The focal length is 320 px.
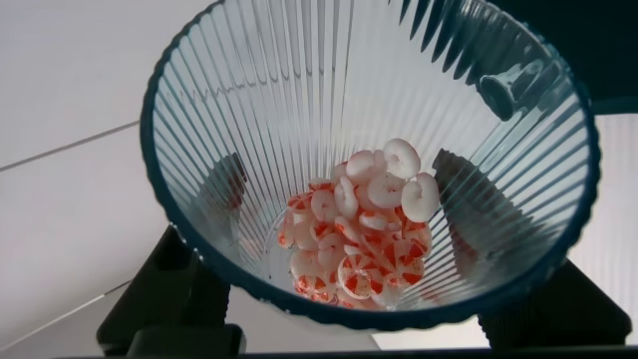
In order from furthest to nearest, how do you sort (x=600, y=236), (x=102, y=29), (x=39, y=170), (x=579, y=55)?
(x=39, y=170) > (x=102, y=29) > (x=600, y=236) > (x=579, y=55)

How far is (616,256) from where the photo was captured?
19.7 cm

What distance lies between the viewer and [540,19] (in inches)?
5.88

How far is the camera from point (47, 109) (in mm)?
338

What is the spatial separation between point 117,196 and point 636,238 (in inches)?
21.62

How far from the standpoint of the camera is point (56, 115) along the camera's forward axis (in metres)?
0.345

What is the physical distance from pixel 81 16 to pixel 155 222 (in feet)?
1.110

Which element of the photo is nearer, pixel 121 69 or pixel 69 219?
pixel 121 69

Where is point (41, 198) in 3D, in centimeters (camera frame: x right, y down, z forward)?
(-35.1, 2.7, 41.2)

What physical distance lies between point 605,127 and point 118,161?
1.594 feet

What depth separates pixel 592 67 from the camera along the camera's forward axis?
0.436ft

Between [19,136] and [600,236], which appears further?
[19,136]

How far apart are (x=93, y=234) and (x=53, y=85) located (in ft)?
0.870

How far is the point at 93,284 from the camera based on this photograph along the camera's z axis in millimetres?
588

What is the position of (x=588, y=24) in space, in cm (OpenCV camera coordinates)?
(12.0, -6.7, 13.9)

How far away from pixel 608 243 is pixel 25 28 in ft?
1.627

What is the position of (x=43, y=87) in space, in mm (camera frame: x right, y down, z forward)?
(-274, -93, 324)

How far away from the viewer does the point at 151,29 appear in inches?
12.45

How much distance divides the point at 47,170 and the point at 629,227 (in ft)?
1.793

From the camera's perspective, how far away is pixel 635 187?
175 millimetres

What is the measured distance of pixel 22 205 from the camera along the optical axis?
40.7cm

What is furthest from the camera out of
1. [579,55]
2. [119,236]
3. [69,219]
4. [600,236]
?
[119,236]

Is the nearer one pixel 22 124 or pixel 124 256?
pixel 22 124
